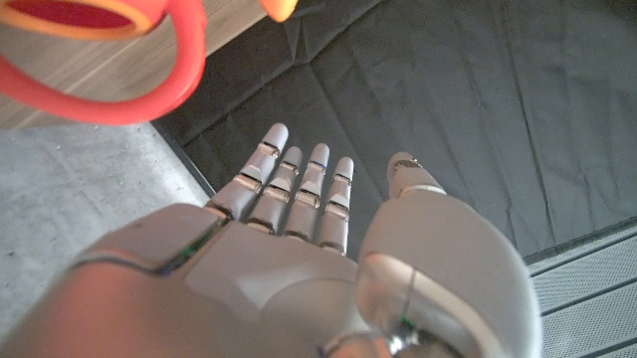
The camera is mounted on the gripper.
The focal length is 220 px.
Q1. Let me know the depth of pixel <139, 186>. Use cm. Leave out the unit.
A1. 46.6

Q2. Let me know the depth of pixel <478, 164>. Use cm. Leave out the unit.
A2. 56.1

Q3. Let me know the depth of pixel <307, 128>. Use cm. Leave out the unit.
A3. 53.0

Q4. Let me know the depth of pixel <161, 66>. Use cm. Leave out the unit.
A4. 38.9

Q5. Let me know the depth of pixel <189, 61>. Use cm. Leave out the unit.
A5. 14.2

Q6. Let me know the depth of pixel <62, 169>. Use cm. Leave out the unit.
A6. 35.5

